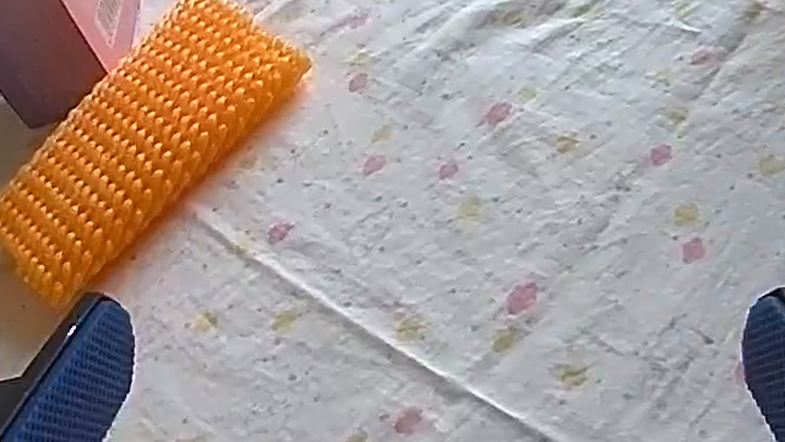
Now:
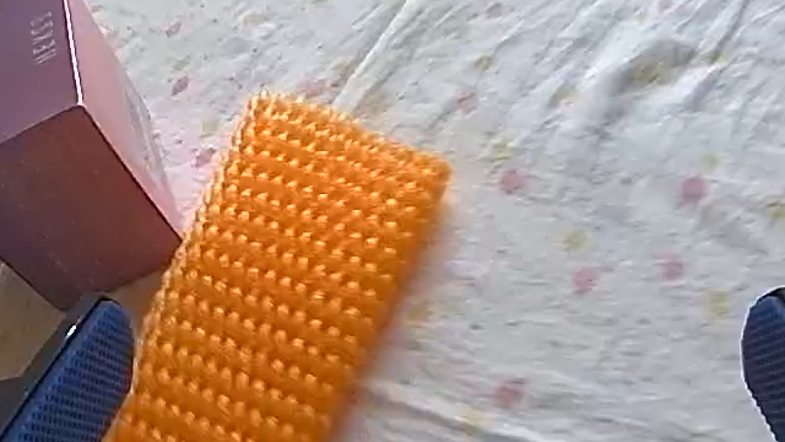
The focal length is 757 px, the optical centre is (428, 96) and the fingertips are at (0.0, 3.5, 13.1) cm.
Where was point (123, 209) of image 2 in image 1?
[72, 54]
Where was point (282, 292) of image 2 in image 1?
[146, 122]
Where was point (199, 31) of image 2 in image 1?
out of view
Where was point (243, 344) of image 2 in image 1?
[107, 150]
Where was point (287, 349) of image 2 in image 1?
[133, 159]
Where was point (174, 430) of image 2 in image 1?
[42, 197]
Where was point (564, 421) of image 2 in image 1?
[306, 264]
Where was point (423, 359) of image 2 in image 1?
[233, 195]
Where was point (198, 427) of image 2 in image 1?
[57, 200]
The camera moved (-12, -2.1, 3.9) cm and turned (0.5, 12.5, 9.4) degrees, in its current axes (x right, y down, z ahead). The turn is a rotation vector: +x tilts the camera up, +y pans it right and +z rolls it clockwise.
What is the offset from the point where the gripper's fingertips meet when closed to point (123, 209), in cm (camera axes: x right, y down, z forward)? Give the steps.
Match in image 1: (72, 54)
Lens distortion: too large to triangulate
Estimated depth ≈ 21.7 cm
Right of the camera ≈ -9.4 cm
Down from the camera ≈ 3.4 cm
From the fingertips = (right, down, depth) - fingertips = (-9.4, 3.4, 21.7) - (0.0, 3.5, 13.1) = (-9.4, -0.1, 8.6) cm
Would the fingertips close on that exact spot? no
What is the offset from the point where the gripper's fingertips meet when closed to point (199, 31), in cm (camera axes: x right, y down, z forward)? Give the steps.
Match in image 1: out of view, so can't triangulate
Estimated depth ≈ 32.3 cm
Right of the camera ≈ -10.1 cm
Down from the camera ≈ -2.9 cm
From the fingertips = (right, down, depth) - fingertips = (-10.1, -2.9, 32.3) - (0.0, 3.5, 13.1) = (-10.1, -6.4, 19.2) cm
Would the fingertips close on that exact spot? no
